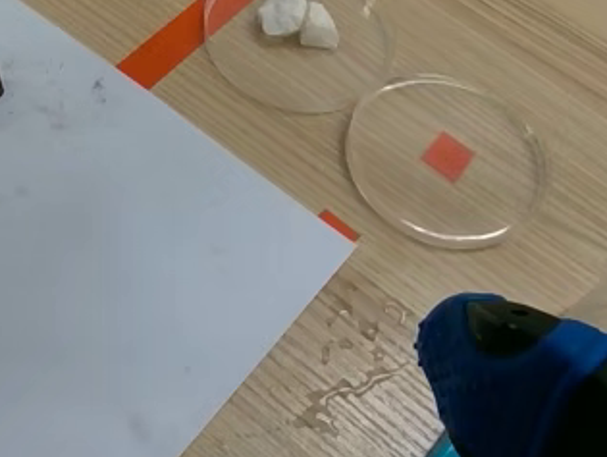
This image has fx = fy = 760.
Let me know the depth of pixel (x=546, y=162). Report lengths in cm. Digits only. 36.9
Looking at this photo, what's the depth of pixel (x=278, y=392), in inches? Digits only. 11.2
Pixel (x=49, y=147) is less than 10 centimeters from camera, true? no
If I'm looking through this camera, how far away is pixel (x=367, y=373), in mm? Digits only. 297
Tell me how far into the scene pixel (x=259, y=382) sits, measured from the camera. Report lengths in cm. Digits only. 28.5
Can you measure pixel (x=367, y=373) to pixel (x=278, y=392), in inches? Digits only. 1.4
